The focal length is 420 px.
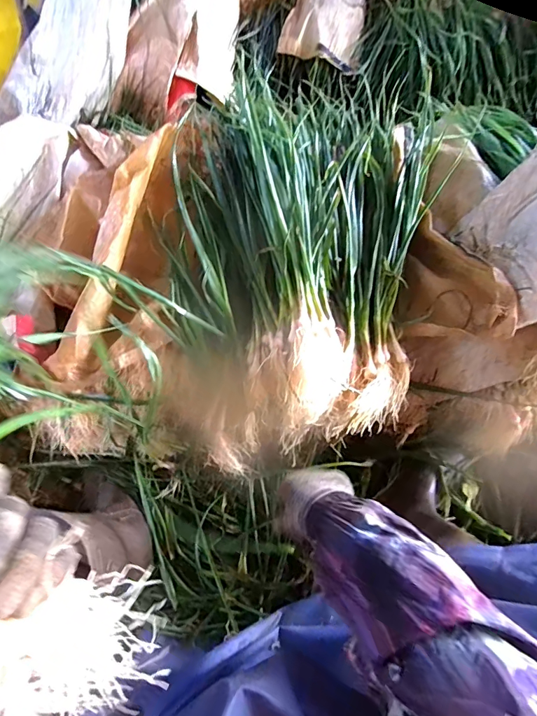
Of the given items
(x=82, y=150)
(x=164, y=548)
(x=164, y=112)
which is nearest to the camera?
(x=164, y=548)

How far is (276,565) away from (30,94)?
3.925ft

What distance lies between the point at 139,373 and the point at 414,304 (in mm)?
449

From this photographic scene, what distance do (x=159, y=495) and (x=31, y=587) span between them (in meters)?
0.483

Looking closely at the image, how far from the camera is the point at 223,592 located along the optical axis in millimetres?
622

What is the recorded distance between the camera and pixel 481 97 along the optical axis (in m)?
1.062

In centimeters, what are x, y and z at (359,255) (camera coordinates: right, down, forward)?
(14.4, -16.2, 67.3)

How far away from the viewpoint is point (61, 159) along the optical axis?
0.784m

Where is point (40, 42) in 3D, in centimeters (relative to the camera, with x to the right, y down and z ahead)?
(-56.5, -78.0, 103.5)

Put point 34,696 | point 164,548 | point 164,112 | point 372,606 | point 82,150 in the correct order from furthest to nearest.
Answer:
point 164,112
point 82,150
point 164,548
point 372,606
point 34,696

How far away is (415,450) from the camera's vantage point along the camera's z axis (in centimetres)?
72.3

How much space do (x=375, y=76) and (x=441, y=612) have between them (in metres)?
1.271

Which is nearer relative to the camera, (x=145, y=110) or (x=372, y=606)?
(x=372, y=606)

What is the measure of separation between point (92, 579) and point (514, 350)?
0.595 meters

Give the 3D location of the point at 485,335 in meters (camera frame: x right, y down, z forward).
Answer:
(0.307, -0.030, 0.602)

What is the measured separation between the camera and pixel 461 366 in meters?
0.644

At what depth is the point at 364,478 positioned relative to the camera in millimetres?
739

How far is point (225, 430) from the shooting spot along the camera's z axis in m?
0.586

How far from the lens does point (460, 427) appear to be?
0.677 m

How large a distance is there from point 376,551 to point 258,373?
0.938ft

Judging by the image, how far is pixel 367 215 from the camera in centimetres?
69.3

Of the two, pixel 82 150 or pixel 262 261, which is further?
pixel 82 150

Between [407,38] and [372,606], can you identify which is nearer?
[372,606]
